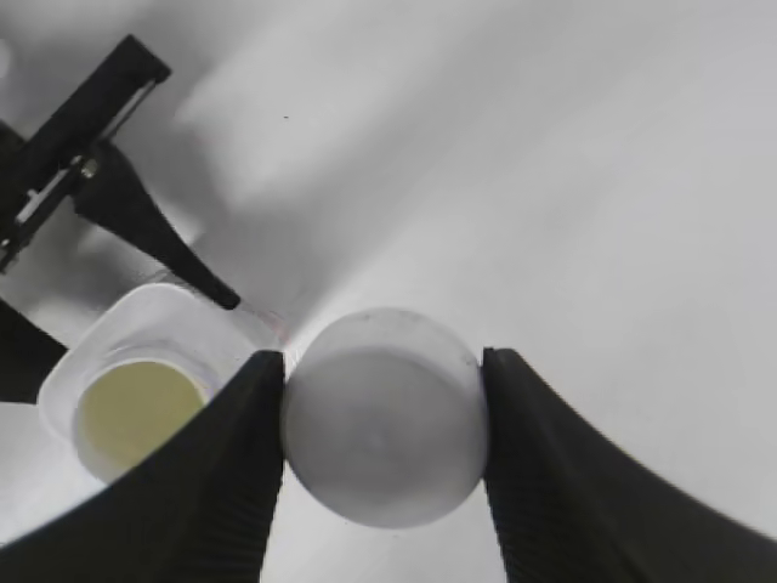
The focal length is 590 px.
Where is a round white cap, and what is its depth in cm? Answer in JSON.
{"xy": [385, 417], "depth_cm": 10.8}
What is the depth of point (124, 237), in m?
0.20
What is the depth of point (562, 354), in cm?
28.6
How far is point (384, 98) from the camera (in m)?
0.26
